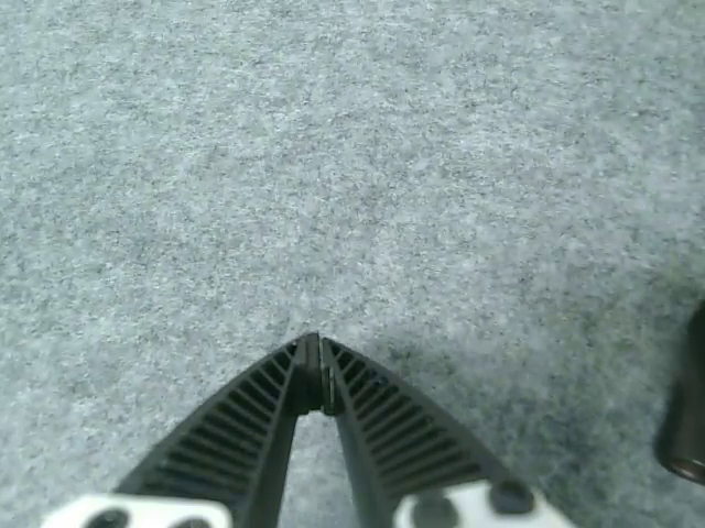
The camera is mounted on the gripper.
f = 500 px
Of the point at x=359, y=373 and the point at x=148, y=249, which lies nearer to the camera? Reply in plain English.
That's the point at x=359, y=373.
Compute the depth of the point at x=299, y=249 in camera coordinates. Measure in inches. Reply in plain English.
Maybe 5.6 in.
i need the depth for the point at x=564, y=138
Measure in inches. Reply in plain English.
That's 6.0 in.
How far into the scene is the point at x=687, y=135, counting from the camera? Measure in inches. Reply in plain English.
I'd say 6.0 in.
